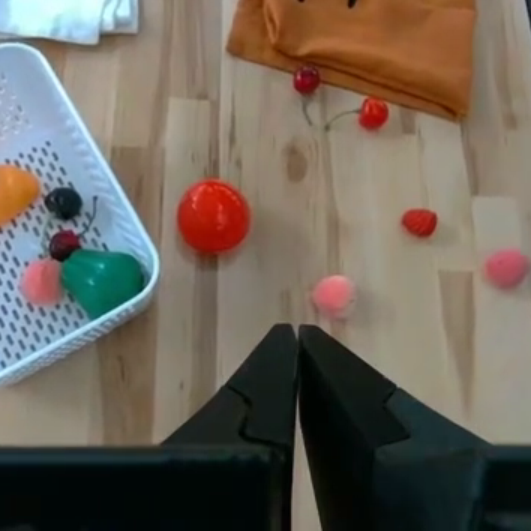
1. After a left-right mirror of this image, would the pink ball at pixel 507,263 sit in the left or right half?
Left
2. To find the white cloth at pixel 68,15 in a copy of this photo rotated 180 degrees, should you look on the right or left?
Right
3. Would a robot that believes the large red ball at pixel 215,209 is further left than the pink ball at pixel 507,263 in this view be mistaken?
No
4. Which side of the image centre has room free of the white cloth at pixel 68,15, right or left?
Right
